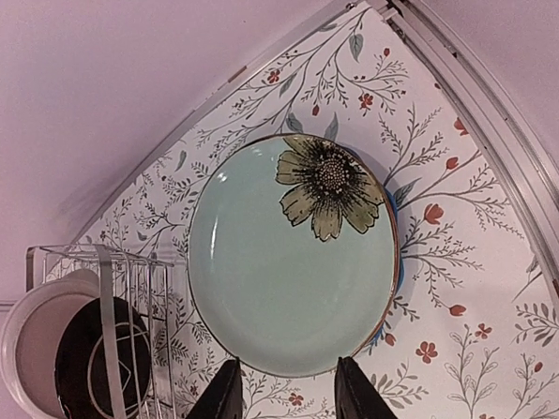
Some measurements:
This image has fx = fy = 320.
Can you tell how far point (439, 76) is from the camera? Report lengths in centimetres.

Looking through the camera, point (439, 76) is about 23.8 centimetres away.

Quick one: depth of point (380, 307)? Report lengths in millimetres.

The camera sees point (380, 307) at a depth of 202 millimetres.

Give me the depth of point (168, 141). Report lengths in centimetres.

From the viewpoint of this photo, point (168, 141) is 39.9 centimetres away.

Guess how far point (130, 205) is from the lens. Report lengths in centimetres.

The distance from the camera to point (130, 205) is 43.0 centimetres.

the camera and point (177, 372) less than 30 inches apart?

Yes.

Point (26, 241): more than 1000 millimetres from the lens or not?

No.

